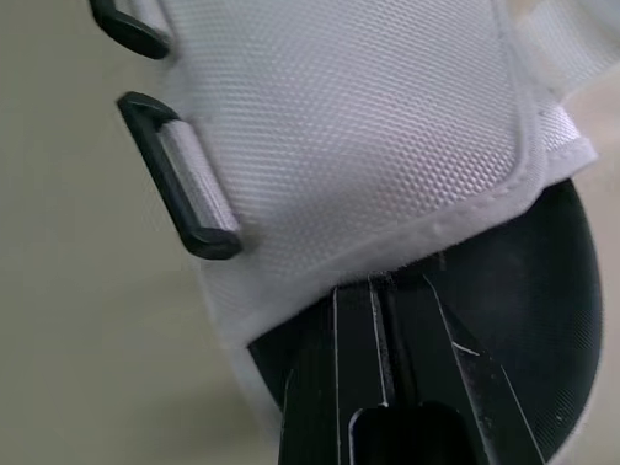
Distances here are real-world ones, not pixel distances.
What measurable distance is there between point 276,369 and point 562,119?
0.08m

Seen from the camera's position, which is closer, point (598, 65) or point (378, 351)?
point (378, 351)

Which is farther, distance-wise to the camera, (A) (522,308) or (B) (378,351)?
(A) (522,308)

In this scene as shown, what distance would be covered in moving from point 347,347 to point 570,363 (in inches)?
2.23

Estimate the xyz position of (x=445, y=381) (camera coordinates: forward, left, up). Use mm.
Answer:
(61, -18, -20)

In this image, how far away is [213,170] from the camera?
9.4 cm

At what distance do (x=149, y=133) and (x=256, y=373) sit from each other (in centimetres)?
4.9

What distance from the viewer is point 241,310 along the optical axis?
0.303ft

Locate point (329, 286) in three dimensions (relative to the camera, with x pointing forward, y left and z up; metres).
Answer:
(0.086, -0.004, -0.010)

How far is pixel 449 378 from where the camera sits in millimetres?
61

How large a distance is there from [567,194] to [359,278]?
57 millimetres

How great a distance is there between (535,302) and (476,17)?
0.06 m

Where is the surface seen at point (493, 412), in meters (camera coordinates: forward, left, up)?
(0.058, -0.023, -0.023)

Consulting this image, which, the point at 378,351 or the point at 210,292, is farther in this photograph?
the point at 210,292

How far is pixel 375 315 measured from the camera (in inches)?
2.89

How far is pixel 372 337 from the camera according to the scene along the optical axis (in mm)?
68

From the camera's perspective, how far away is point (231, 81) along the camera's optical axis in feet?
0.32

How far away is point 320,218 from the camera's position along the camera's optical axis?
0.09 m

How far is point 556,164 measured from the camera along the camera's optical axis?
0.10 metres

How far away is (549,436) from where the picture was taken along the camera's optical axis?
0.09 metres
